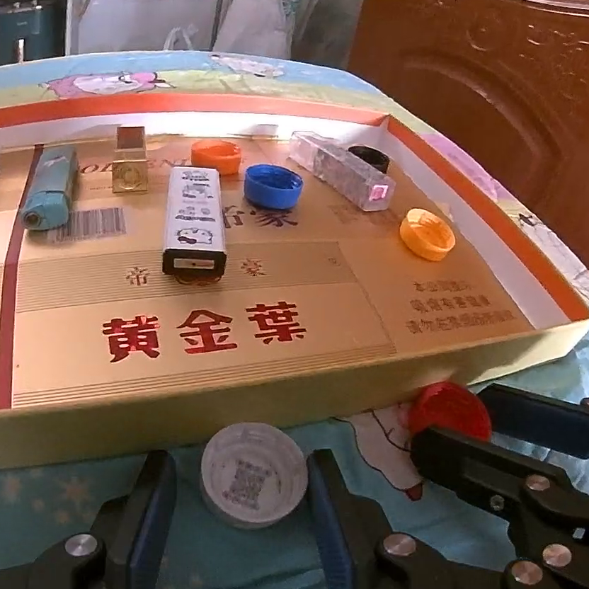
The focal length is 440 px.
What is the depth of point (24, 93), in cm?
32.8
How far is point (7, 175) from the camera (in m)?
0.212
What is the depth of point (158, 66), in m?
0.407
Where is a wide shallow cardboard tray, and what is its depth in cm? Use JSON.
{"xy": [122, 432], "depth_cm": 11.2}
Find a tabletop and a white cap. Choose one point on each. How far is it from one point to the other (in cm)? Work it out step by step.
Tabletop: pixel (10, 522), depth ~ 10.4 cm
White cap: pixel (254, 485), depth ~ 11.9 cm
Gap in the image plane ~ 7.0 cm
Depth gap = 11.9 - 10.4 = 1.5 cm
Distance = sqrt(gap in the image plane**2 + depth gap**2) = sqrt(7.0**2 + 1.5**2) = 7.2 cm
